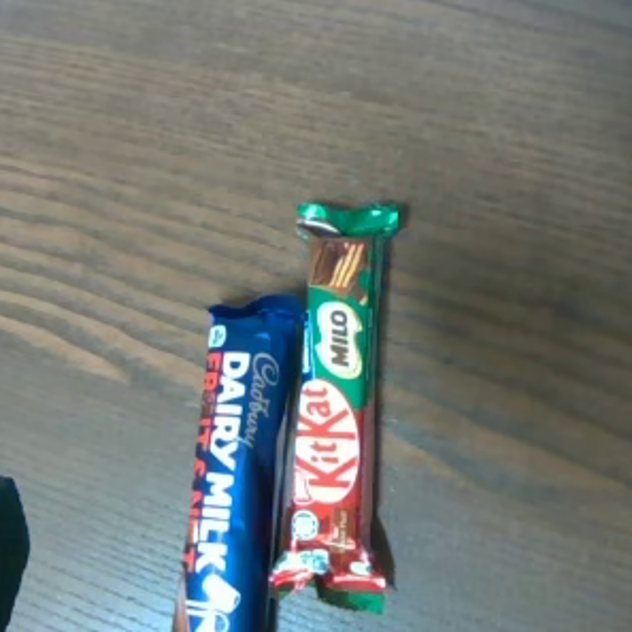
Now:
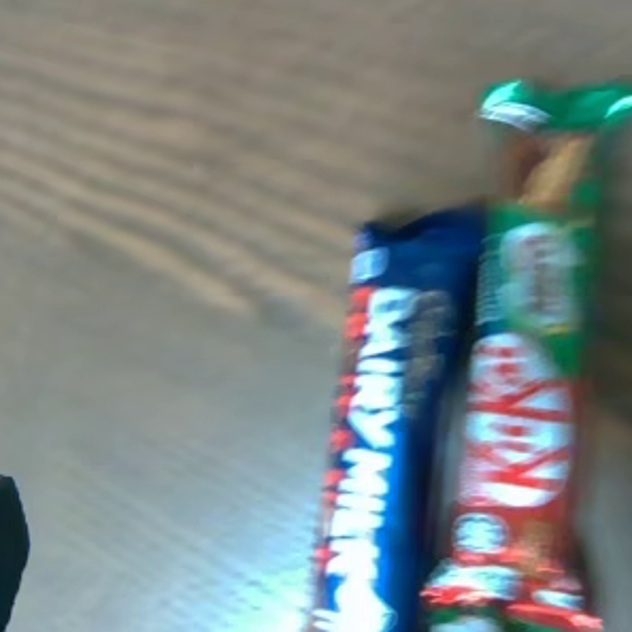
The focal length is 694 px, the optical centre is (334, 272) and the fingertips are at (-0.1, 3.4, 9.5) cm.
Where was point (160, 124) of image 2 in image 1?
[43, 230]
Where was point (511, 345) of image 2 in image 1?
[322, 388]
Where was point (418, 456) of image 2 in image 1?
[258, 474]
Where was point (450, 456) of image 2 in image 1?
[286, 471]
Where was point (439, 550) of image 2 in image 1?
[280, 543]
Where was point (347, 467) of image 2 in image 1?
[209, 486]
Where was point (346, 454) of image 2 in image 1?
[208, 476]
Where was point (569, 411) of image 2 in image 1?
[362, 432]
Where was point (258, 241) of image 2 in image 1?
[128, 322]
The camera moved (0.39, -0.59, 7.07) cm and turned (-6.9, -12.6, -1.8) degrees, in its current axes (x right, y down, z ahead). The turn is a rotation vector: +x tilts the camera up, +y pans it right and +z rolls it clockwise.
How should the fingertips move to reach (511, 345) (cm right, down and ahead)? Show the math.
Same point in image 1: (322, 388)
Lens distortion: small
Corrected for the turn = (322, 388) rotated by (6.9, 12.6, 1.8) degrees = (474, 307)
Shift in y = 307 − 345 = -38 px
Pixels from centre = 307 − 272 = 35 px
Depth = (focal length × move down − pixels from centre × move ahead) ÷ shift = (694 × (-0.59) − 35 × 7.07) ÷ (-38) = (-409.46 − 247.45) ÷ (-38) = -656.91 ÷ (-38) = 17.3 cm
Right of the camera = (x − centre x) × depth ÷ focal length = (511 − 334) × 17.3 ÷ 694 = 4.4 cm
Down from the camera = (y − centre y) × depth ÷ focal length = (345 − 272) × 17.3 ÷ 694 = 1.8 cm
Offset = (right, down, depth) − fingertips = (4.4, 1.8, 17.3) − (-0.1, 3.4, 9.5) = (4.5, -1.6, 7.8) cm
Between the fingers? no
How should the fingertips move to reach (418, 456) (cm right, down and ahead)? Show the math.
Same point in image 1: (258, 474)
Lens distortion: small
Corrected for the turn = (258, 474) rotated by (6.9, 12.6, 1.8) degrees = (407, 386)
Shift in y = 386 − 456 = -70 px
Pixels from centre = 386 − 272 = 114 px
Depth = (focal length × move down − pixels from centre × move ahead) ÷ shift = (694 × (-0.59) − 114 × 7.07) ÷ (-70) = (-409.46 − 805.98) ÷ (-70) = -1215.44 ÷ (-70) = 17.4 cm
Right of the camera = (x − centre x) × depth ÷ focal length = (418 − 334) × 17.4 ÷ 694 = 2.1 cm
Down from the camera = (y − centre y) × depth ÷ focal length = (456 − 272) × 17.4 ÷ 694 = 4.6 cm
Offset = (right, down, depth) − fingertips = (2.1, 4.6, 17.4) − (-0.1, 3.4, 9.5) = (2.2, 1.2, 7.9) cm
Between the fingers? no
